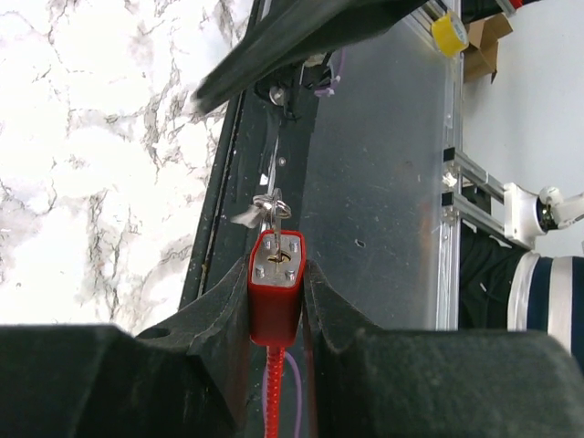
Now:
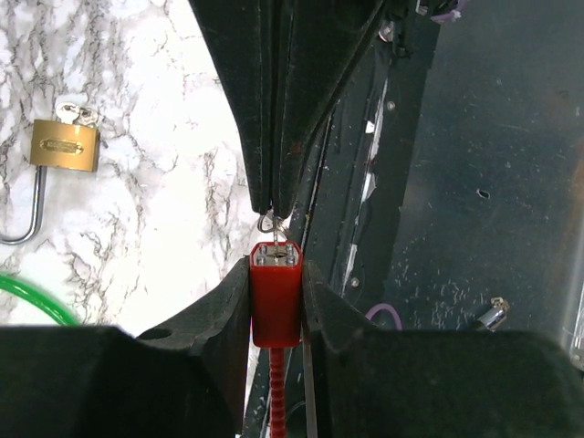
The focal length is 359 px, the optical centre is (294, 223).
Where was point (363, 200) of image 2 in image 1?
hidden
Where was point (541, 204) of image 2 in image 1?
[402, 252]
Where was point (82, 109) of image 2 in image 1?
out of view
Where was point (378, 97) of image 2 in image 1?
[270, 152]
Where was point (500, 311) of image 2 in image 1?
hidden
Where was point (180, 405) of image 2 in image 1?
on the gripper
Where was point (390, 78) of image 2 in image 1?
[280, 136]
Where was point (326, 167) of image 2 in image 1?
[223, 216]
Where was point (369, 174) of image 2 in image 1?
[264, 224]
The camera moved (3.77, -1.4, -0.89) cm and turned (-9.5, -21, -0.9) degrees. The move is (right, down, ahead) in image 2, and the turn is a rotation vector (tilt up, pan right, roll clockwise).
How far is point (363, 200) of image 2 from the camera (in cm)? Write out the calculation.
Match in image 1: hidden, so can't triangulate
Depth by eye ≈ 47.2 cm
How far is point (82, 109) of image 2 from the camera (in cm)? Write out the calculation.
Match in image 1: out of view, so can't triangulate
Depth by eye ≈ 36.5 cm
